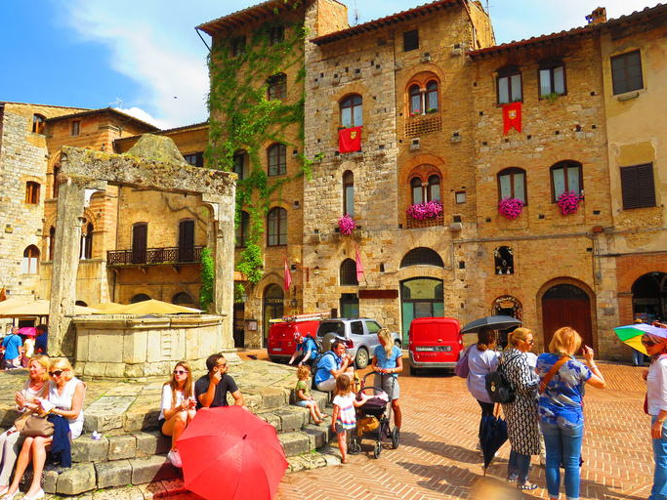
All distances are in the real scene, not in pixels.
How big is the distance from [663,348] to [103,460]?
6276 millimetres

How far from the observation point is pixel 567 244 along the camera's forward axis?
1726cm

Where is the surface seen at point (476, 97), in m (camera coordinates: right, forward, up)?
(5.67, 19.21, 6.09)

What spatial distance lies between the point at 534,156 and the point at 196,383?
1607cm

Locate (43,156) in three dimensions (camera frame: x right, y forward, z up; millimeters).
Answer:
(-16451, 26612, 5293)

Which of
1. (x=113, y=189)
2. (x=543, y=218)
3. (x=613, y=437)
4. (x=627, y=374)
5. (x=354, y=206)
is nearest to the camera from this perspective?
(x=613, y=437)

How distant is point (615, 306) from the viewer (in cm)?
1650

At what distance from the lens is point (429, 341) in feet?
46.3

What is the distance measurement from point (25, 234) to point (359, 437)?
25.5 metres

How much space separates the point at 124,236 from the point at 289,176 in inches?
395

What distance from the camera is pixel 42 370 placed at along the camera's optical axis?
5.60 m

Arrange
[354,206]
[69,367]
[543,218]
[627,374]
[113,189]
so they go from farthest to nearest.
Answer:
[113,189]
[354,206]
[543,218]
[627,374]
[69,367]

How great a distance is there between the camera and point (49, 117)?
27.0 m

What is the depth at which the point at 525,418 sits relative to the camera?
5.39 metres

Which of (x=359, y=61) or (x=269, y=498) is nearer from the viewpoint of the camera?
(x=269, y=498)

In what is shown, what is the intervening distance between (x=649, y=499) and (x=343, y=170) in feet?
58.0

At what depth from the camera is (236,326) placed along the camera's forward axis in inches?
911

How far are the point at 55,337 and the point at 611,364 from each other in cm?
1591

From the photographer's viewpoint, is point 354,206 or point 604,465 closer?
point 604,465

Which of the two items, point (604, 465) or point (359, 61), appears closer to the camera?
point (604, 465)

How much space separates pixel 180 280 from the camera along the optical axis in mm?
24120

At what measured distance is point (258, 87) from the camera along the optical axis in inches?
943

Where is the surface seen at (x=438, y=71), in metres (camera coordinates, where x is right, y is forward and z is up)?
(4.38, 20.03, 7.42)
